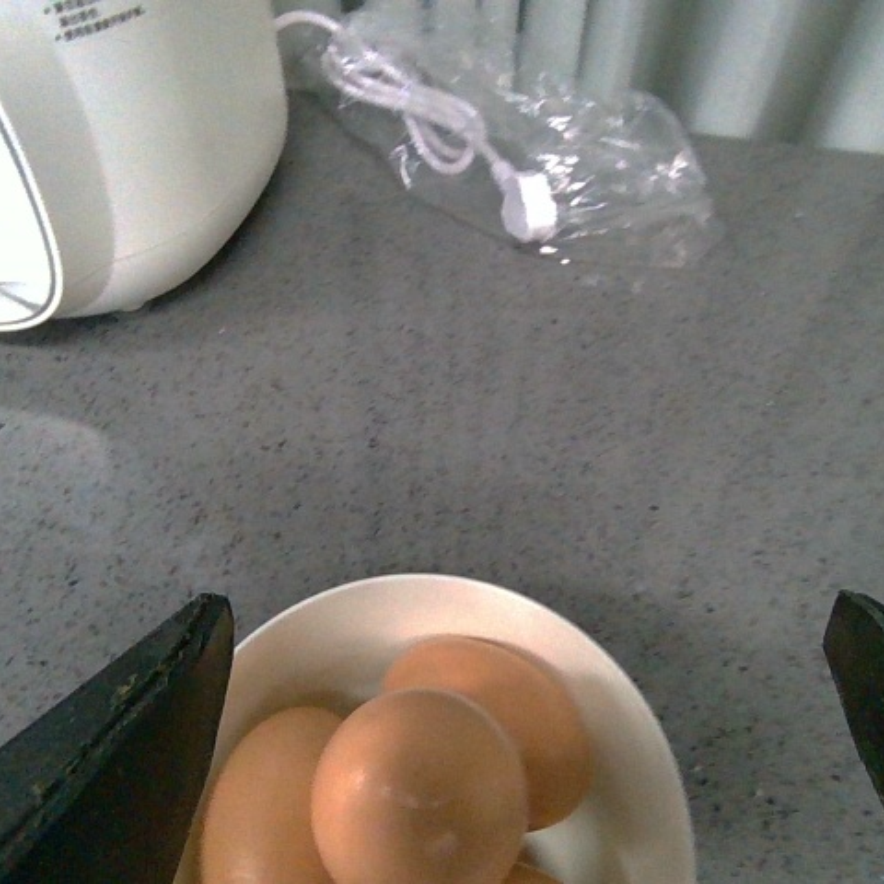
[INFO] finger-to-white bowl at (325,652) gap: 10.3 cm
[INFO] the egg at (418,800) position wrt fingertips: 1.4 cm to the left, 4.6 cm down, 0.3 cm forward
